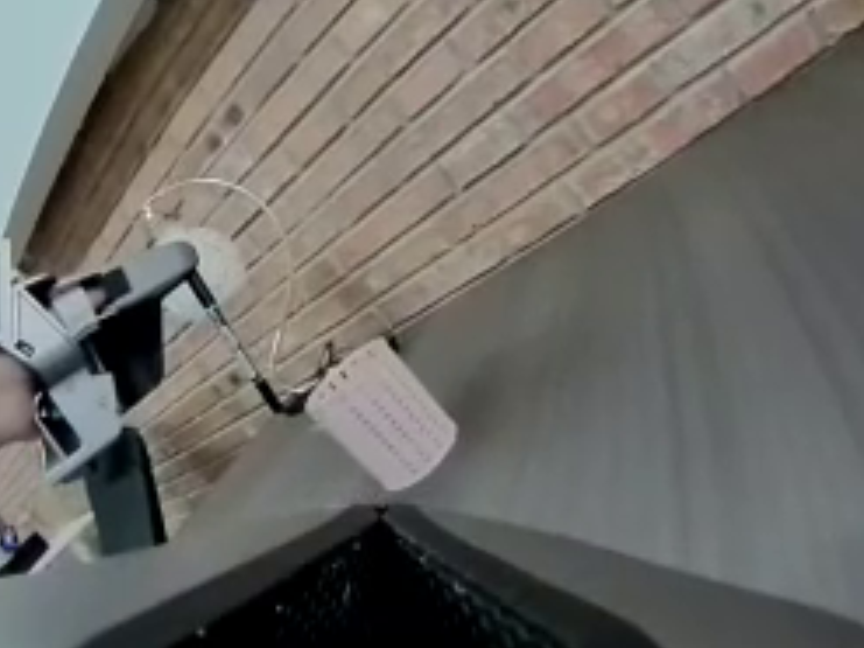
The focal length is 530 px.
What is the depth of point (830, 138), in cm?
34.7
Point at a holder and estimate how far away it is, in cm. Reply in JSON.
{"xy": [379, 422], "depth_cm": 39.6}
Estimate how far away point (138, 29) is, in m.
0.818
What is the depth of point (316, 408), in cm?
41.1
